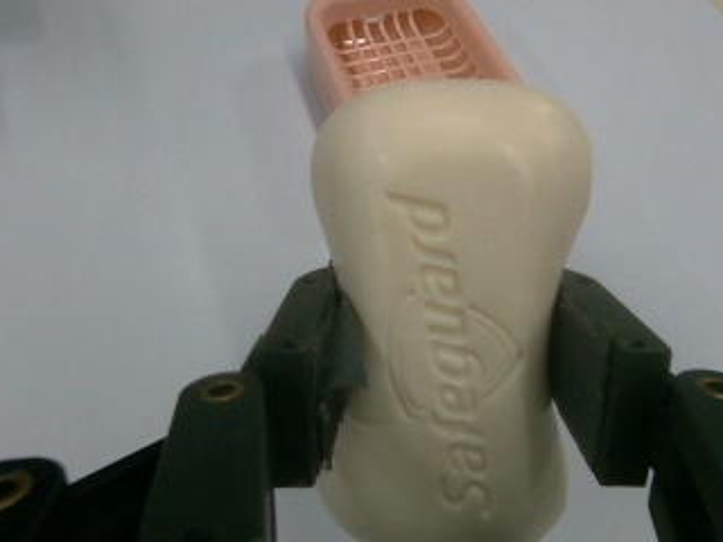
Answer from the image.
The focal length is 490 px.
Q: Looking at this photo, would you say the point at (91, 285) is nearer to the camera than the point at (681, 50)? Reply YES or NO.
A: YES
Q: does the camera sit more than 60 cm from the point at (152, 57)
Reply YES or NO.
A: NO
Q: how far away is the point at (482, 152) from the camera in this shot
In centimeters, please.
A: approximately 7.8 cm
